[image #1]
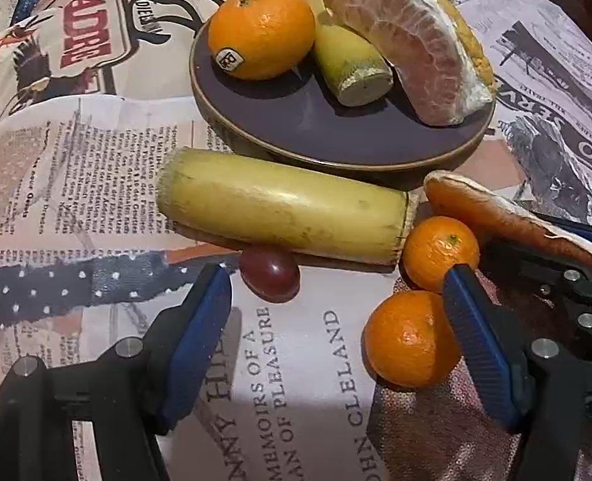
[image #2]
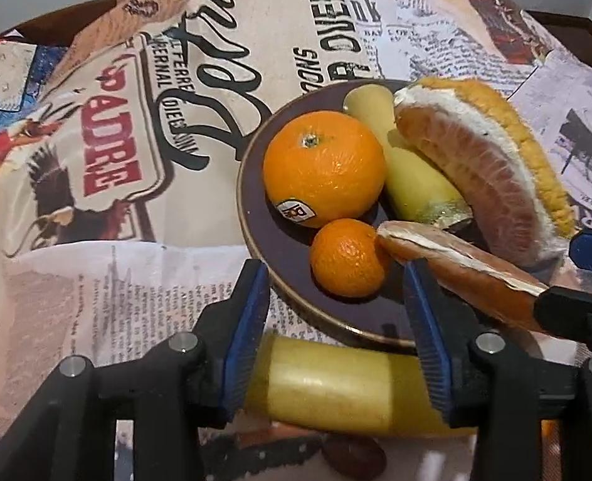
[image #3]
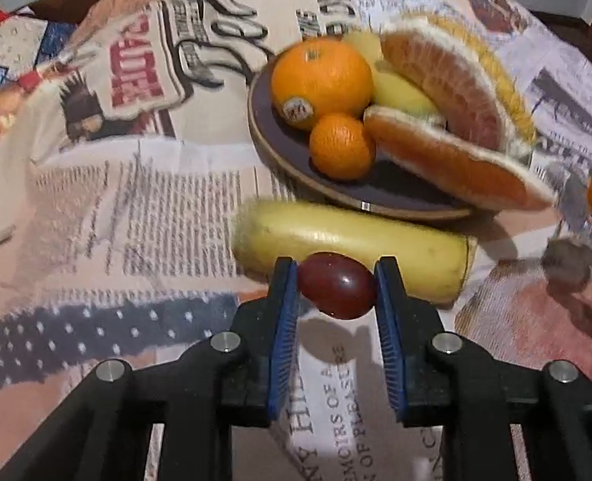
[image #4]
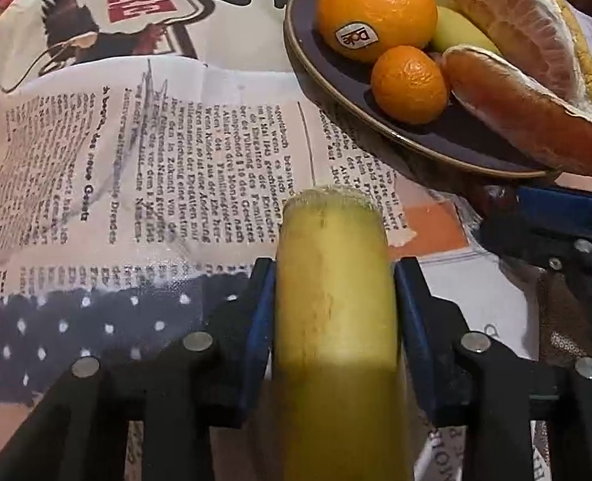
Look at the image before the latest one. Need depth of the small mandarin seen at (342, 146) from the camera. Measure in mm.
193 millimetres.

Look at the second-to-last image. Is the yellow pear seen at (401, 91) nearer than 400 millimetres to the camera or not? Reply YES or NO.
YES.

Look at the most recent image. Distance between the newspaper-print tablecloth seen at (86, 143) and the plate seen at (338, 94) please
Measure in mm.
107 millimetres.

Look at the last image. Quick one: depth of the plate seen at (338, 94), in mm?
155 millimetres.

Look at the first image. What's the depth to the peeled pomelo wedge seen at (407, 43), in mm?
179 millimetres.

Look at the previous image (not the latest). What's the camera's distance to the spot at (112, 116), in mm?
227 millimetres.

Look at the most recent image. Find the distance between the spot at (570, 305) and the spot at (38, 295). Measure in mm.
208 millimetres.

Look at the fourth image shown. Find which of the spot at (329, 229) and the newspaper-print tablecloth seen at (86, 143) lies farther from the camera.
The newspaper-print tablecloth seen at (86, 143).

